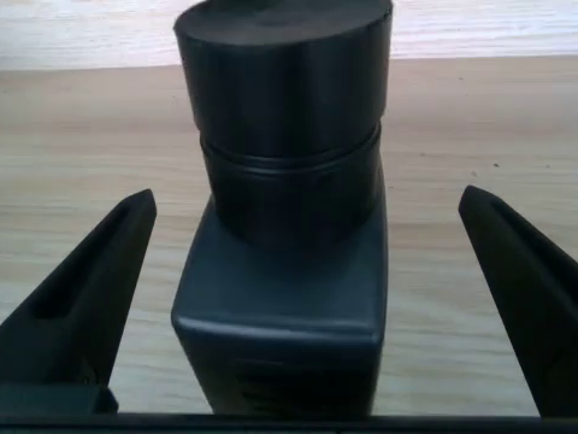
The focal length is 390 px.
Q1. How far off is point <414, 309> from whoever took this picture?
A1. Around 0.168 metres

Q2. I'd like the distance from the camera to point <571, 107>.
A2. Around 0.269 metres

Q3. Where along the depth axis is point <5, 289>, counting from the camera?
A3. Around 0.197 metres

Q4. Range to point <536, 127>?
A4. Around 0.256 metres

Q5. camera to point <536, 264> distance pls
A5. Around 0.087 metres

Q6. Can you tell me whether point <550, 115> or point <71, 52> is closer to the camera?
A6. Point <550, 115>

